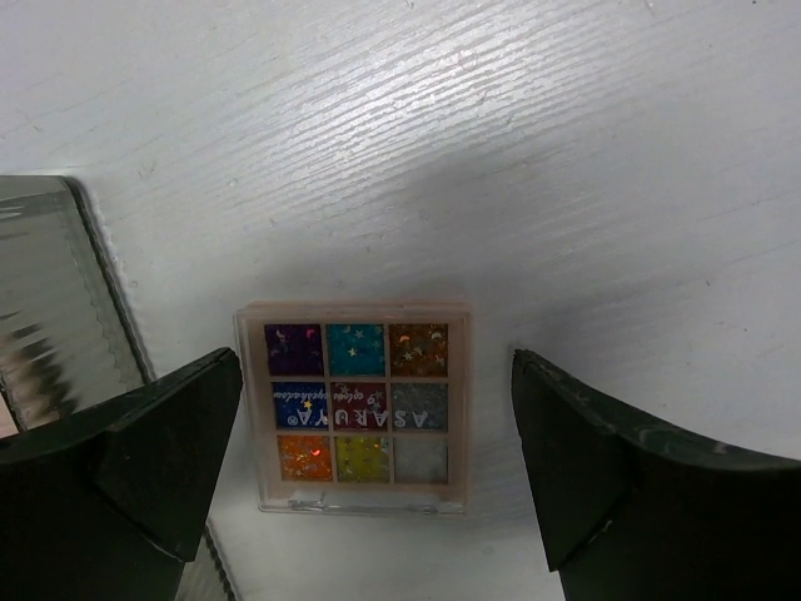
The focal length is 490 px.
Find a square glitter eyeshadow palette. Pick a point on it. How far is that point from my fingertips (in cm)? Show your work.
Where the fingertips would meet: pixel (373, 360), depth ≈ 14.9 cm
Square glitter eyeshadow palette: pixel (357, 387), depth ≈ 15.5 cm
Ahead = object depth − fingertip depth = 15.5 − 14.9 = 0.6 cm
Right of the fingertips ≈ -0.5 cm
Down from the fingertips ≈ 0.9 cm
Total distance = √(ahead² + right² + down²) = √(0.6² + (-0.5)² + 0.9²) = 1.2 cm
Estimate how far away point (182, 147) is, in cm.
14.3
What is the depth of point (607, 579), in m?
0.083
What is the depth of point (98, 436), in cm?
8.0
